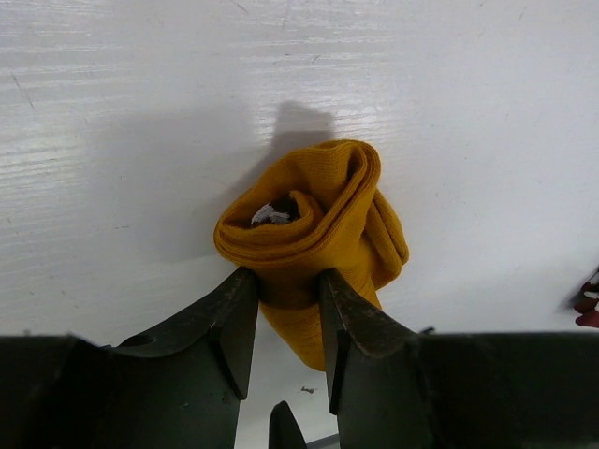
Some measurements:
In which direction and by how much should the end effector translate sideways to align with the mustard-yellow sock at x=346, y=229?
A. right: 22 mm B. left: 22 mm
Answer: A
